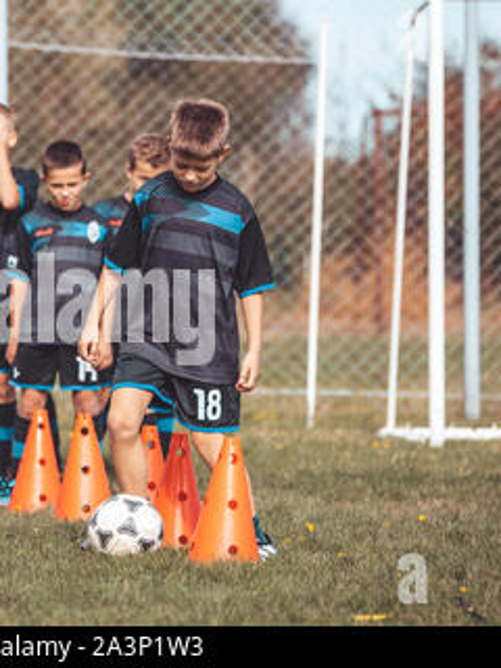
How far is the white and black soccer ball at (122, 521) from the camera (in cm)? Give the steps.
Opposite edges: (85, 528), (163, 528)
Actual size ≈ 28.2 cm
Size in pixels = 163 - 85 = 78 px
Focal length ≈ 2050 px
Distance from the camera = focal length * actual size / size in pixels = 2050 * 28.2 / 78 = 741.2 cm
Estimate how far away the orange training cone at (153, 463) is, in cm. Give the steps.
Opposite edges: (146, 424), (155, 499)
Actual size ≈ 34.2 cm
Size in pixels = sqrt((155 - 146)^2 + (499 - 424)^2) = 76 px
Distance from the camera = focal length * actual size / size in pixels = 2050 * 34.2 / 76 = 922.5 cm
